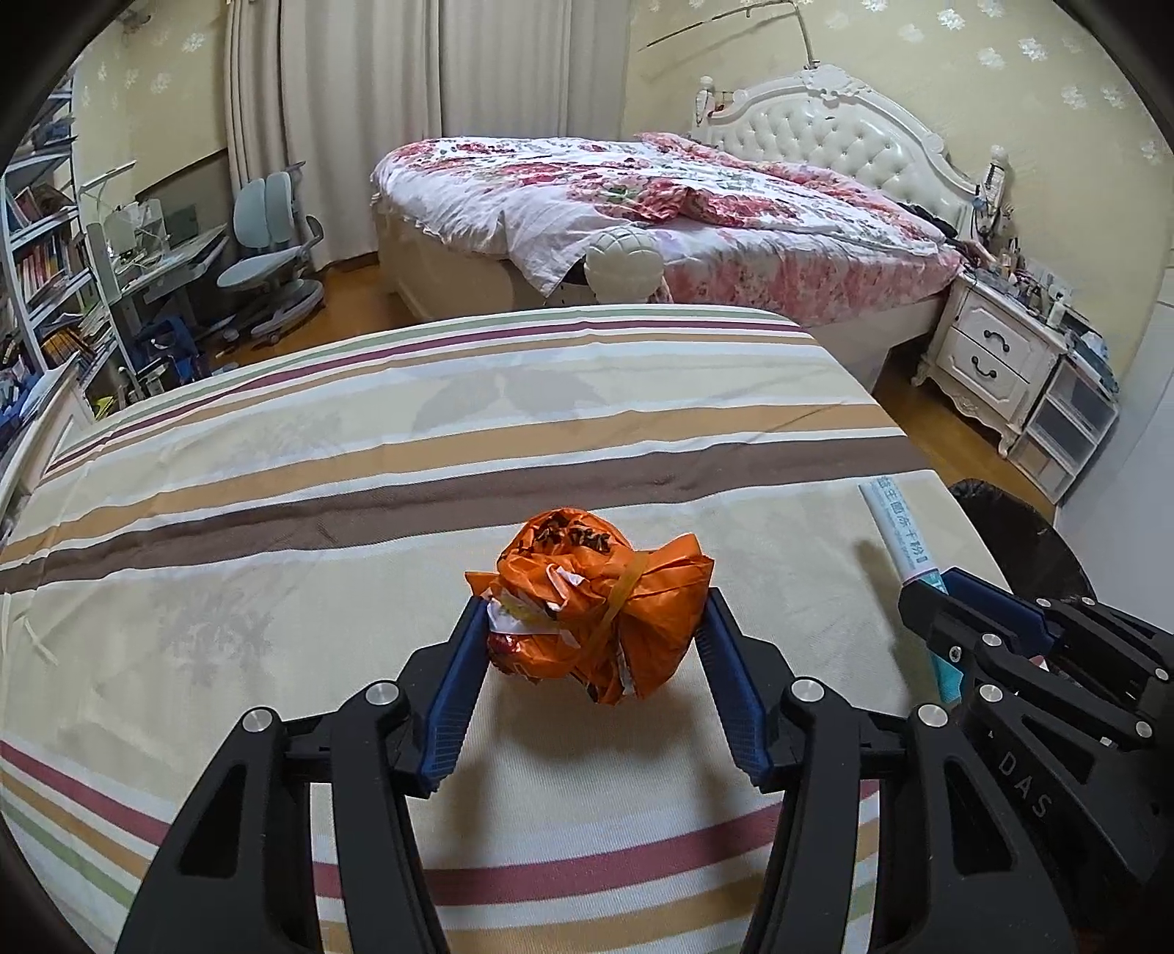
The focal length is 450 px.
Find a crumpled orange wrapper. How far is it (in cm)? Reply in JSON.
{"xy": [595, 610], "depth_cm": 9.6}
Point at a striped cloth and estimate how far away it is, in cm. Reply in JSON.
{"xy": [367, 456], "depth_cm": 19.7}
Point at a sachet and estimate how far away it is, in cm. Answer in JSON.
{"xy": [899, 536], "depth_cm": 14.1}
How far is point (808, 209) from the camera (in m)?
0.758
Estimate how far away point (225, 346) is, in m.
1.570
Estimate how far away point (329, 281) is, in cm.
202.5
